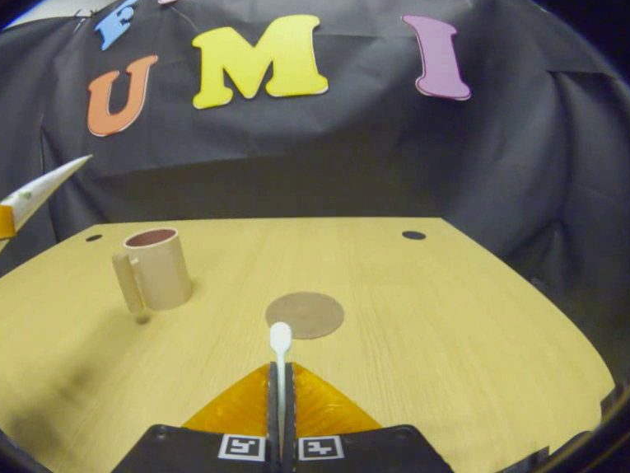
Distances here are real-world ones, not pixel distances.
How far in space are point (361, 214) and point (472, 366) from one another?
1.645 ft

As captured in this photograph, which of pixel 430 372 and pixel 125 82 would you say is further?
pixel 125 82

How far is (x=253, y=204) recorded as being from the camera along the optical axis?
65.1 centimetres

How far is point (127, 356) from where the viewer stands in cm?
18.5

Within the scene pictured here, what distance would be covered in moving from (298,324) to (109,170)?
78.9 centimetres

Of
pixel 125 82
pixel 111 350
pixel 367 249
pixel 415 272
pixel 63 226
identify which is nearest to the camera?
pixel 111 350

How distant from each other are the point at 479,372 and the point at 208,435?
236mm

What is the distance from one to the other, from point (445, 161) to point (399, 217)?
0.201 metres

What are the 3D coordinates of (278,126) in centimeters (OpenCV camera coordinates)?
(-7.9, -29.8, 57.4)

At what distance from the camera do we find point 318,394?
0.337 feet

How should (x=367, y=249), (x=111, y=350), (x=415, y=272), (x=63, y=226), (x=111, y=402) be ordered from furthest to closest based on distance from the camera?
(x=63, y=226) > (x=367, y=249) > (x=415, y=272) > (x=111, y=350) > (x=111, y=402)

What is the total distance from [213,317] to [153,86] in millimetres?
756

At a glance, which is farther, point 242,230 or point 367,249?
point 242,230

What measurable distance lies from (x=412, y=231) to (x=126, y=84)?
3.154ft

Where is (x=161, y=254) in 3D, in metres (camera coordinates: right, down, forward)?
(-0.165, 0.020, 0.248)

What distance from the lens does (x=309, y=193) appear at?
0.633 metres

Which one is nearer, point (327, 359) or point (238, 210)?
point (327, 359)

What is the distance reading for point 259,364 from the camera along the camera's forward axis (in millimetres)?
203

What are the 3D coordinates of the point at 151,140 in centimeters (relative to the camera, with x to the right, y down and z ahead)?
(-44.8, -31.6, 59.1)

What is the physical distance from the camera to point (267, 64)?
52.2 cm

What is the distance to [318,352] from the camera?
0.223 m

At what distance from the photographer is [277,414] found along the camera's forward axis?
8.4cm

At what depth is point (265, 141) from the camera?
1.930ft
